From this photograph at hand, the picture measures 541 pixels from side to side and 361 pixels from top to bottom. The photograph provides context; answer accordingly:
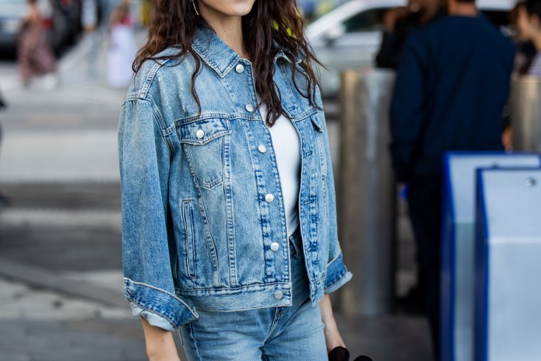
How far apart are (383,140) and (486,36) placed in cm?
192

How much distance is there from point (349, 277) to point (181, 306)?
1.58 feet

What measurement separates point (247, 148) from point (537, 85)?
420cm

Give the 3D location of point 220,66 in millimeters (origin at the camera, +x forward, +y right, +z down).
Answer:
(2952, -108, -247)

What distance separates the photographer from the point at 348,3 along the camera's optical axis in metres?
18.6

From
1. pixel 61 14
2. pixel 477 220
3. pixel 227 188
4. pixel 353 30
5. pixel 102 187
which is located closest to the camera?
pixel 227 188

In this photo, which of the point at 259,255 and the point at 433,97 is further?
the point at 433,97

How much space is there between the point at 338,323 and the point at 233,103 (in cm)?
455

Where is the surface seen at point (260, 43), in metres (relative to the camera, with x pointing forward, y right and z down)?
(3.04, -0.02, -0.31)

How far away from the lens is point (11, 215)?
10967mm

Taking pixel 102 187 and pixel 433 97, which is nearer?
pixel 433 97

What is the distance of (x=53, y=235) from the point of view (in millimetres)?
10136

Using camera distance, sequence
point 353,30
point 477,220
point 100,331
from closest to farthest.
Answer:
1. point 477,220
2. point 100,331
3. point 353,30

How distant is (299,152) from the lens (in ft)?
9.79

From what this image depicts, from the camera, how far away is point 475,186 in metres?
5.14

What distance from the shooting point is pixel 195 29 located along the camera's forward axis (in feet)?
9.84

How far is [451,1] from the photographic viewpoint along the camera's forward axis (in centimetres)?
578

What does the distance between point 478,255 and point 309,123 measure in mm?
2123

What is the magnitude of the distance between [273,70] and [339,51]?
15.3 m

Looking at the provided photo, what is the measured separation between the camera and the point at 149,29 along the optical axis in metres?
3.02

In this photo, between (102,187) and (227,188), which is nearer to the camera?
(227,188)

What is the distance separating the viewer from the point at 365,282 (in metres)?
7.54

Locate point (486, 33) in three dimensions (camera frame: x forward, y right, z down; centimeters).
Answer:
(571, 91, -62)
